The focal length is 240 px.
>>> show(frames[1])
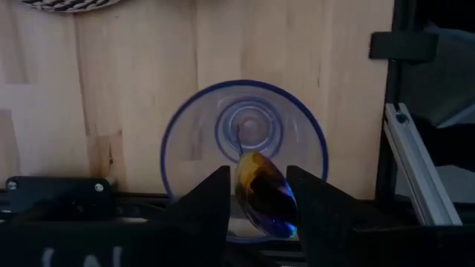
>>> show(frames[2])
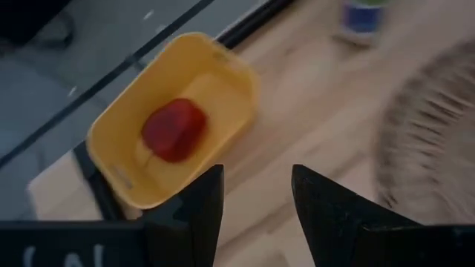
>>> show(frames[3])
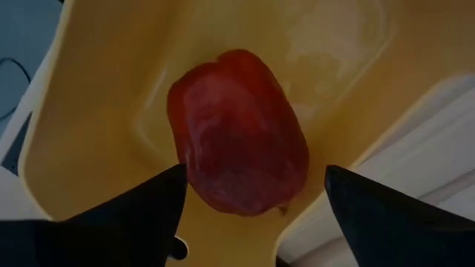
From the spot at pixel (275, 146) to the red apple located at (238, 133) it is 0.7 in.
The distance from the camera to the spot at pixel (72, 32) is 3.1 in.
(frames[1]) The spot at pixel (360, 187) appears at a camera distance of 10.6 in.
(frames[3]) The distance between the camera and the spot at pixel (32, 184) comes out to 4.0 in.
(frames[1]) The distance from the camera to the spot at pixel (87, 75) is 10.6 in.
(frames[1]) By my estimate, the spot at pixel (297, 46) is 9.8 in from the camera.
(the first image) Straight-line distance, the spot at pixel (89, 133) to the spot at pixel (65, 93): 2.1 in.
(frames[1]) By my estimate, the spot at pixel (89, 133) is 11.0 in from the camera.
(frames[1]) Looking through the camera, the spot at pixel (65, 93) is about 10.8 in away.
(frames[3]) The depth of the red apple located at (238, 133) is 4.0 in.
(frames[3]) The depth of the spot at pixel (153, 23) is 5.0 in.
